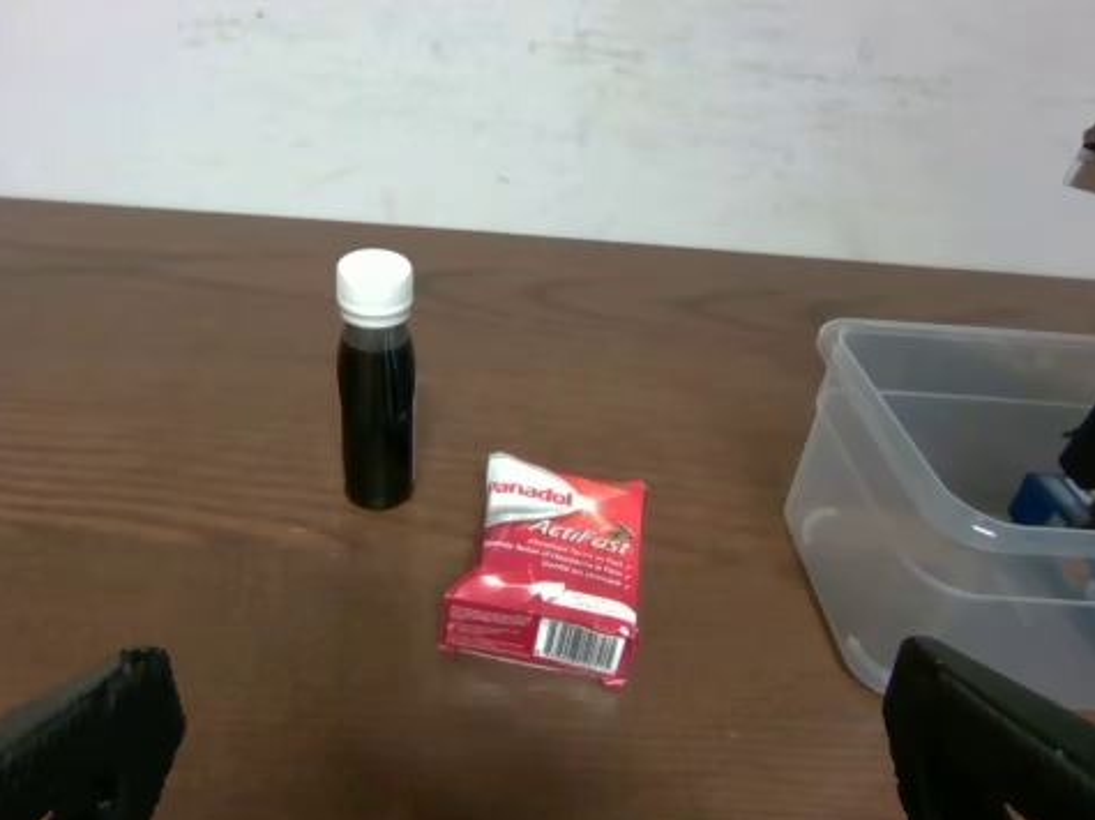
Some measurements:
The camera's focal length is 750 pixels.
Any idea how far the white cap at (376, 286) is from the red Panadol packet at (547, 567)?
approximately 123mm

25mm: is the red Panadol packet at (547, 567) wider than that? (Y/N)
Y

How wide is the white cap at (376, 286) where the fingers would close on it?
approximately 28mm

